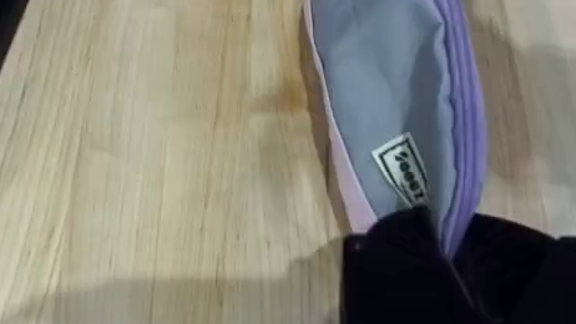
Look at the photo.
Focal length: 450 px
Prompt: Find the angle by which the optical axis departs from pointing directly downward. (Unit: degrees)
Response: 22

